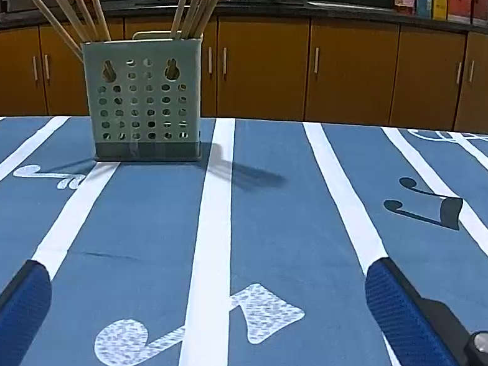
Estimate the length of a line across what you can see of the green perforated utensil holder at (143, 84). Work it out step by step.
Actual size ≈ 12.8 cm
Edges: (88, 96), (200, 96)
Size in the image = 200 - 88 = 112 px
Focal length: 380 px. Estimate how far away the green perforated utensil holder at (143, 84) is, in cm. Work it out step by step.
Distance = focal length * actual size / size in the image = 380 * 12.8 / 112 = 43.4 cm
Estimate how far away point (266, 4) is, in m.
1.485
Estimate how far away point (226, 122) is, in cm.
56.9
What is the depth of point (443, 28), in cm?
144.3
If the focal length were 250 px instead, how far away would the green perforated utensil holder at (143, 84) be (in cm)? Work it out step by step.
Distance = focal length * actual size / size in the image = 250 * 12.8 / 112 = 28.6 cm
